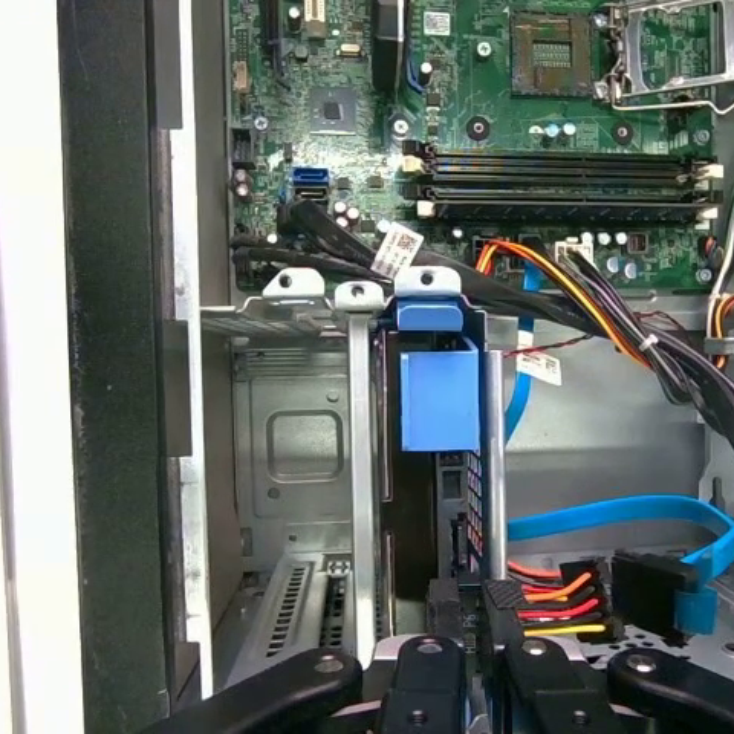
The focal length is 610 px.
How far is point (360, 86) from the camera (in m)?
0.295
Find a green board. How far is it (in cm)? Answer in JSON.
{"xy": [471, 84], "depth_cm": 30.2}
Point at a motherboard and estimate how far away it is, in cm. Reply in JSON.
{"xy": [454, 121], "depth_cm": 30.1}
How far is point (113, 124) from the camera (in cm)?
13.3
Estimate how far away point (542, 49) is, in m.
0.305
